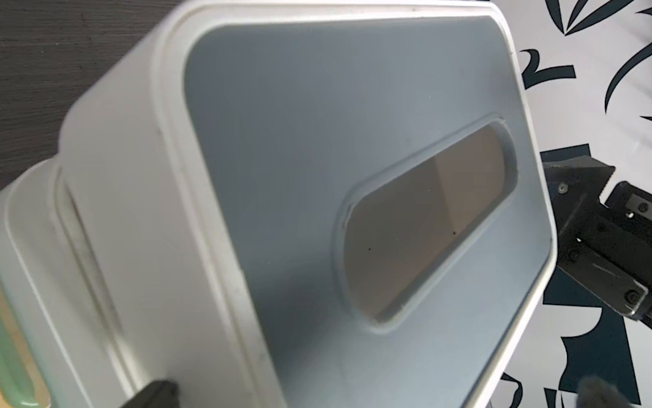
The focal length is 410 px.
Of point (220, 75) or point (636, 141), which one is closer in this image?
point (220, 75)

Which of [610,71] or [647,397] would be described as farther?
[647,397]

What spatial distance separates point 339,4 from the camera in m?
0.105

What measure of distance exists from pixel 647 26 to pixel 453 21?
0.588 meters

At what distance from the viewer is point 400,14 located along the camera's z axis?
4.96 inches

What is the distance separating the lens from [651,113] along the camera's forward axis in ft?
1.827

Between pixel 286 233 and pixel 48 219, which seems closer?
pixel 286 233

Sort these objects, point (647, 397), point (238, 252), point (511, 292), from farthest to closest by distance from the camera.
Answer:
point (647, 397) > point (511, 292) > point (238, 252)

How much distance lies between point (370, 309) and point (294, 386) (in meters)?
0.033

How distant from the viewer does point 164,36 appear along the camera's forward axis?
0.242ft

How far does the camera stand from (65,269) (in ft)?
0.407

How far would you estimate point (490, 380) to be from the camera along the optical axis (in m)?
0.137

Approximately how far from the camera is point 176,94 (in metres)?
0.074

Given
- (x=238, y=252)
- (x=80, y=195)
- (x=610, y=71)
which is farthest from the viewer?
(x=610, y=71)

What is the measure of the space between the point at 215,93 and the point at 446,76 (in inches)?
3.67

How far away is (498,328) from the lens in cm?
14.7

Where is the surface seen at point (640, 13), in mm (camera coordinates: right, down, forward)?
(456, -259, 534)

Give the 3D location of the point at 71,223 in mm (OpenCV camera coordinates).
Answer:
(-65, 4, 114)

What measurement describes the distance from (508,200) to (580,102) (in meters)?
0.583

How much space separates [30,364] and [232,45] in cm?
27.2

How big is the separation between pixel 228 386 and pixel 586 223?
24.0cm

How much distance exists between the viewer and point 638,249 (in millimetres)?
215

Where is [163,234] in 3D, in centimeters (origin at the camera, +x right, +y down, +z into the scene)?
(-3.1, 0.5, 8.3)
